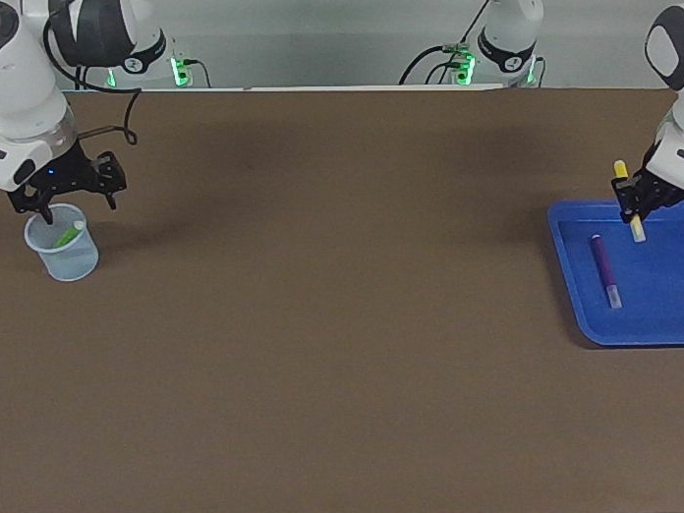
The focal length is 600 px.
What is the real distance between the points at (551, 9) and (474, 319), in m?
1.284
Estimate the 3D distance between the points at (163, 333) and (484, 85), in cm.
88.8
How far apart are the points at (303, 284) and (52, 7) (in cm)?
54.0
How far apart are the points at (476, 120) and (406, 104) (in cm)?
14.3
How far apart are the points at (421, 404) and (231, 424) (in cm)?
27.4
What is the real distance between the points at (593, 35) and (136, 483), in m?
1.841
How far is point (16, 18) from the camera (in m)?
0.615
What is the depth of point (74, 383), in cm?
88.3
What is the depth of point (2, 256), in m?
1.004
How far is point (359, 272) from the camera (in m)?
1.003
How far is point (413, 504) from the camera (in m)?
0.796
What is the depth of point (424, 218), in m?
1.068
